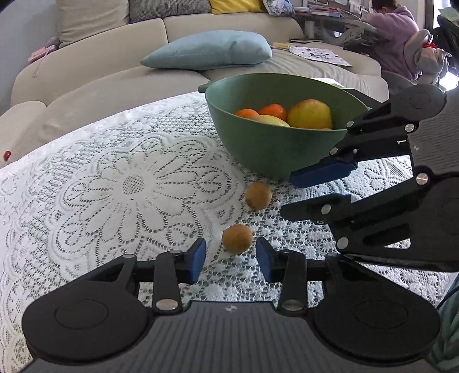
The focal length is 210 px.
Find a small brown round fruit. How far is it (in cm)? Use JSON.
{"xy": [238, 237], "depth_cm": 16.2}
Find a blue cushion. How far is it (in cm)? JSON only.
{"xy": [220, 48], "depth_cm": 58.5}
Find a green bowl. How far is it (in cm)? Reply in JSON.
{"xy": [273, 152], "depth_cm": 18.3}
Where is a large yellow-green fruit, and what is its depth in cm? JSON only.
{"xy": [313, 114], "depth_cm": 24.9}
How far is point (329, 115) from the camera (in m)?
0.252
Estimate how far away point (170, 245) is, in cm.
18.0
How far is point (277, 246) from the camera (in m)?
0.177
